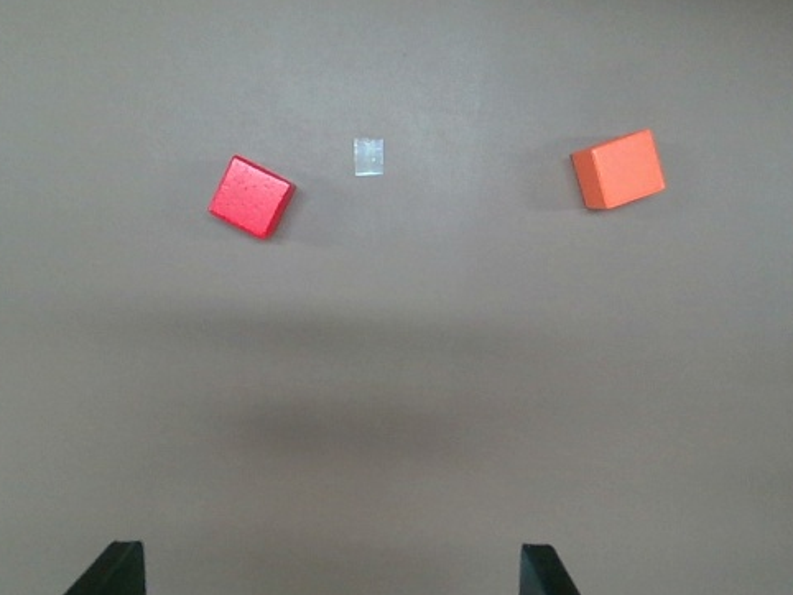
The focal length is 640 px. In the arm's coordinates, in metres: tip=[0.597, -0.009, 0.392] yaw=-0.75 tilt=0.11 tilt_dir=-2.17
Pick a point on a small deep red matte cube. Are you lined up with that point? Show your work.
Small deep red matte cube: pixel (250, 199)
Going straight down, the gripper lands at: (355, 299)
Gap right in the image ≈ -0.078 m
Gap up in the image ≈ 0.088 m
Image right, in the arm's axes = (cos(yaw), sin(yaw)) = (cos(-0.75), sin(-0.75)) = (0.732, -0.682)
Image up, in the arm's axes = (-sin(yaw), cos(yaw)) = (0.682, 0.732)
Move = gap right · image right + gap up · image up = -0.078 · (0.732, -0.682) + 0.088 · (0.682, 0.732) = (0.003, 0.118) m
Goal = tip + move = (0.597, -0.009) + (0.003, 0.118) = (0.600, 0.109) m
Length of the move = √(0.003² + 0.118²) = 0.118 m
Lined up (within 0.02 m)? 0.118 ≥ 0.02, so no
